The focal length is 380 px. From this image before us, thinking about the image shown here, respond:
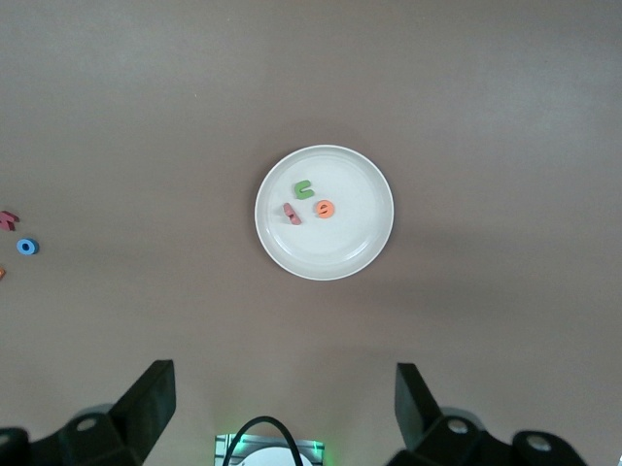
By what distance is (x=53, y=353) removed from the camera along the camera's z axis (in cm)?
61.2

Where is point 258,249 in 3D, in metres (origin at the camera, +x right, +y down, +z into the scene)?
(-0.084, 0.022, 0.574)

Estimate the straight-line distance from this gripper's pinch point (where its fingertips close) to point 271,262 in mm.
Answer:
420

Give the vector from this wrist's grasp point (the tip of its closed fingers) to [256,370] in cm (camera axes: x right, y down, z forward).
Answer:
(-8.6, 17.0, 47.0)

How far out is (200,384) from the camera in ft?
2.096

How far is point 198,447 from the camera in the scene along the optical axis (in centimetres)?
67.7

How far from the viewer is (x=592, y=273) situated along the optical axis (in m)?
0.602

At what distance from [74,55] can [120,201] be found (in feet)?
0.650

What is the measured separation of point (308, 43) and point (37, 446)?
50.5 centimetres

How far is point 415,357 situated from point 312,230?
286 millimetres

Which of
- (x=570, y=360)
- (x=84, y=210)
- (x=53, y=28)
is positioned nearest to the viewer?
(x=53, y=28)

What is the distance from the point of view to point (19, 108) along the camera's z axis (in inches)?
19.88

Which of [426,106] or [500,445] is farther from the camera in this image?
[426,106]

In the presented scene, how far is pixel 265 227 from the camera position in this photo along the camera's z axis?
1.810ft

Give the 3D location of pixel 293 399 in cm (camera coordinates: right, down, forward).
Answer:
(-3.6, 28.8, 65.2)

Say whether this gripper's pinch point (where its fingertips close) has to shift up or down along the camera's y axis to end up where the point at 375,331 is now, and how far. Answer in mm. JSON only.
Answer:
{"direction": "down", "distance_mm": 100}

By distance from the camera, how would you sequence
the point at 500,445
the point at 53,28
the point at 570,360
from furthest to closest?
the point at 570,360
the point at 53,28
the point at 500,445

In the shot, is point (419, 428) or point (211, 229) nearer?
point (419, 428)

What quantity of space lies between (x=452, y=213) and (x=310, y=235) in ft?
0.711

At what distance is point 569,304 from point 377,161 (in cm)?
40.4

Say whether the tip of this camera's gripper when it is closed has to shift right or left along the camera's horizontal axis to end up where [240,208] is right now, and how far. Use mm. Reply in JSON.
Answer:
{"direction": "left", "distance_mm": 97}

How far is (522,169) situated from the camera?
21.70 inches

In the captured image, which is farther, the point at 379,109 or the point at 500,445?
the point at 379,109

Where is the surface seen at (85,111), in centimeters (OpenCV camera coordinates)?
(-31.2, -16.9, 50.9)

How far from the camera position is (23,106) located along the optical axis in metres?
0.505

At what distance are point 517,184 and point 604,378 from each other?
40.4 centimetres

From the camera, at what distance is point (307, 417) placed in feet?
2.182
